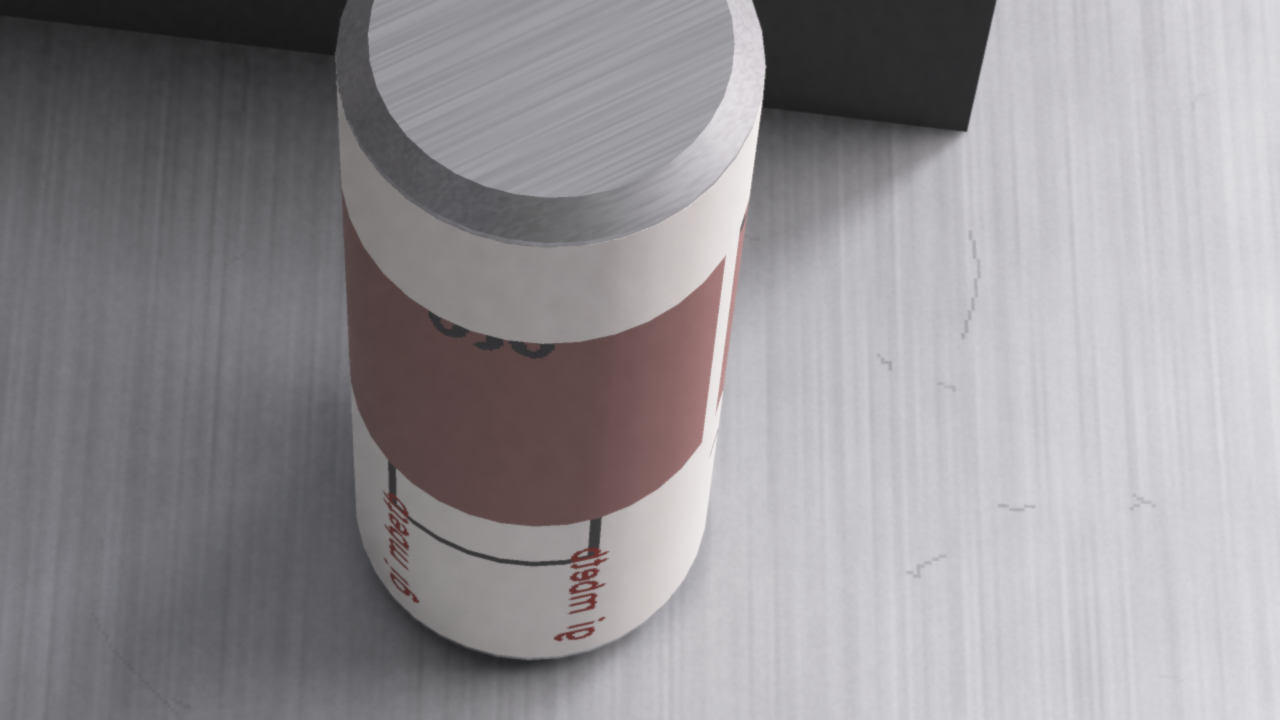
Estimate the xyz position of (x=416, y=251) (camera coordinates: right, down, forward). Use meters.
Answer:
(-0.028, -0.013, 0.493)

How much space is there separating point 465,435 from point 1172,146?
0.16m

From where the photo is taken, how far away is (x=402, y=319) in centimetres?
51.3

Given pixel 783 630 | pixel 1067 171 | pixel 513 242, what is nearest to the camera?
pixel 513 242

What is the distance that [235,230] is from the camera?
62.8cm

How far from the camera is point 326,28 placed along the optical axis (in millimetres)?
637

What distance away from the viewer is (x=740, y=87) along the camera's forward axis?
48.9cm

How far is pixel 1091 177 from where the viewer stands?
0.64 meters

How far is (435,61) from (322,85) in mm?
157

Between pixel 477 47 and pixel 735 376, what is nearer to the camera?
pixel 477 47

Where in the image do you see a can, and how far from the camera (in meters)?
[541,301], 0.493 meters

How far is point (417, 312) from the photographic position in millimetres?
507

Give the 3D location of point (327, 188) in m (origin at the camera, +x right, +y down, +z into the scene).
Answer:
(-0.050, -0.027, 0.632)

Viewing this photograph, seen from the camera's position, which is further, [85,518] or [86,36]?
[86,36]

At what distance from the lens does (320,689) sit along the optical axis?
1.944ft

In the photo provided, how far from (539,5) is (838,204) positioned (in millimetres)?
152

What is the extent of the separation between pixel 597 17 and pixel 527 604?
114mm

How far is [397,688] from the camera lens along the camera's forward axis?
59.3cm
